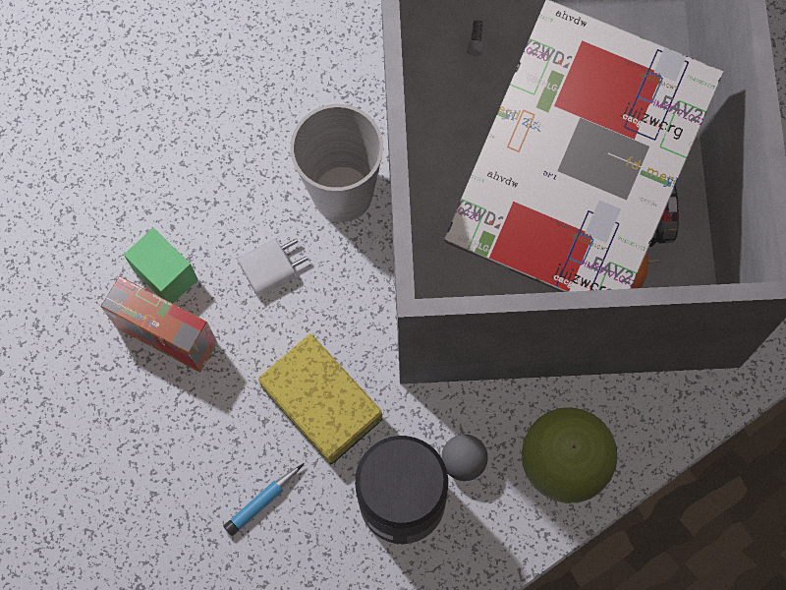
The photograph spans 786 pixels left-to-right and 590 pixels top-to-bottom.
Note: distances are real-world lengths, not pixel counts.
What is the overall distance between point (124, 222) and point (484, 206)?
0.360 metres

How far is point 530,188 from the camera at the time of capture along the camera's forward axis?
1.171 meters

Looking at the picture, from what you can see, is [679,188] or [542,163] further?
[679,188]

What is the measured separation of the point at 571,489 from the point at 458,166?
32.3 centimetres

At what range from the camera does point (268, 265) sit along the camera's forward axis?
1308 mm

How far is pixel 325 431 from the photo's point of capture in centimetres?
125.3

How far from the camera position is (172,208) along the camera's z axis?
1.345 metres

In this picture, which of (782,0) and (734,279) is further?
(782,0)

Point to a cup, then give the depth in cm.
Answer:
(338,159), 133.7 cm

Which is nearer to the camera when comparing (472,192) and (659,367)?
(472,192)

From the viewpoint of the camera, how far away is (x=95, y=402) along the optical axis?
129.5 cm

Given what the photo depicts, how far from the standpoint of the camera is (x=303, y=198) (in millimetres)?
1347

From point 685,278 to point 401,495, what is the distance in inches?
13.62

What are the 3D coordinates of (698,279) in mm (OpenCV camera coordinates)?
(273, -14, 1318)

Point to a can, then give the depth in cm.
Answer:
(402, 489), 116.0 cm

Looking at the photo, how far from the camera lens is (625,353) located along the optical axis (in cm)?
122.7

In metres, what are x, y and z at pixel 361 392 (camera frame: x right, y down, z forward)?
(-0.027, 0.084, 1.262)

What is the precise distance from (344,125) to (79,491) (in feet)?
1.281

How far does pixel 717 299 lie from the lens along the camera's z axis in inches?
42.79
